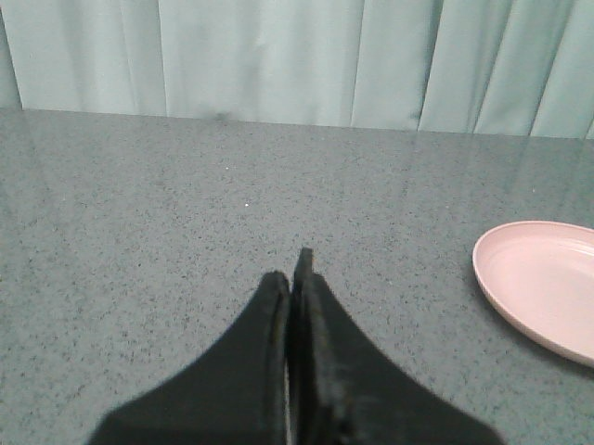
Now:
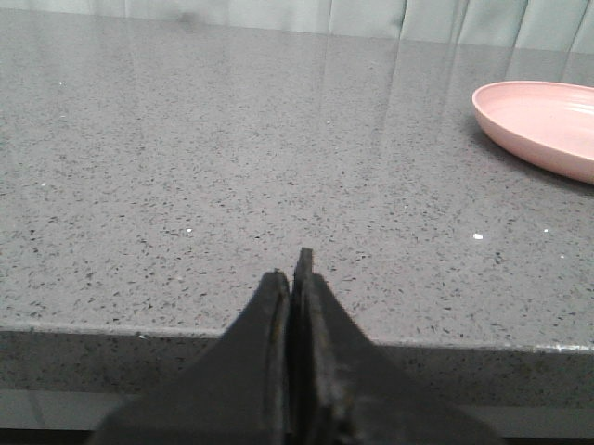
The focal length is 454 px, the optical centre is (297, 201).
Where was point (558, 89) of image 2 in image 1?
[559, 227]
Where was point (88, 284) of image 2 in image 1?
out of view
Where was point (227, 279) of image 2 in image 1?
out of view
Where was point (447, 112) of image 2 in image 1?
[455, 250]
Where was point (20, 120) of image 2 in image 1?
[87, 285]
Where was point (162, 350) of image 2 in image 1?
out of view
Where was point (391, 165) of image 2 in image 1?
[398, 335]
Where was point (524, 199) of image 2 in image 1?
[513, 383]
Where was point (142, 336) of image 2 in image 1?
out of view
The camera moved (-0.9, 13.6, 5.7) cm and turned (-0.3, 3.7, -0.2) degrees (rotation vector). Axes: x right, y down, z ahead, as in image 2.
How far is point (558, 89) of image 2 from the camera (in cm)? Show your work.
Same point in image 1: (559, 227)
Lens distortion: small
Corrected for the turn = (559, 227) rotated by (0.3, -3.7, 0.2) degrees = (521, 225)
Disparity in y = 225 - 89 = 136 px
Pixels from centre = 225 - 201 = 24 px
Depth = (focal length · move down - pixels from centre · move ahead) / disparity = (454 · 13.6 - 24 · 5.7) / 136 = (6174.4 - 136.8) / 136 = 6037.6 / 136 = 44.4 cm
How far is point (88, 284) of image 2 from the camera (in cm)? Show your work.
Same point in image 1: out of view, so can't triangulate
Depth by eye ≈ 20.1 cm
